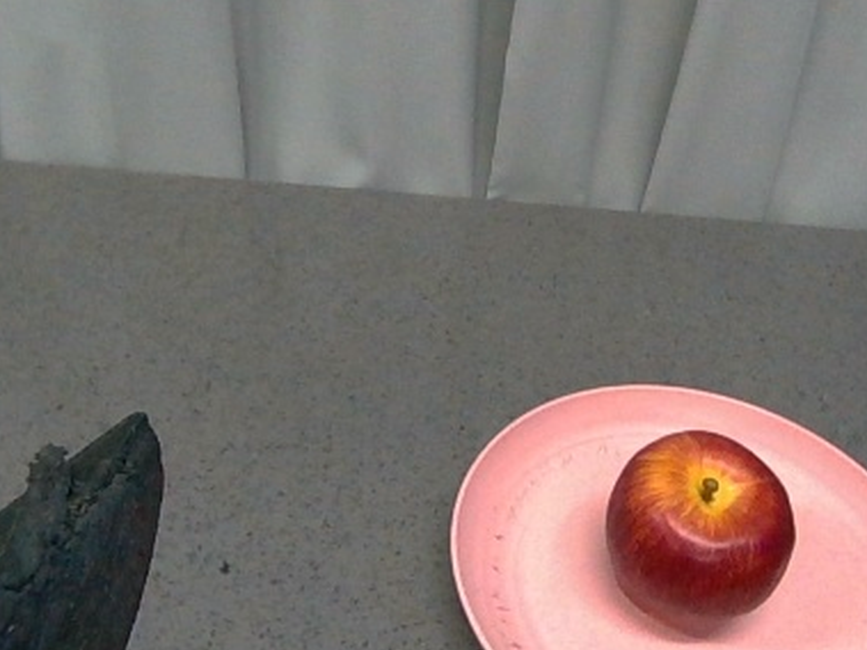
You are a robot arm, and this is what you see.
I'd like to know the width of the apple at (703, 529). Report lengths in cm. About 7.6 cm.
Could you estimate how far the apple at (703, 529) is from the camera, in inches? About 14.7 in.
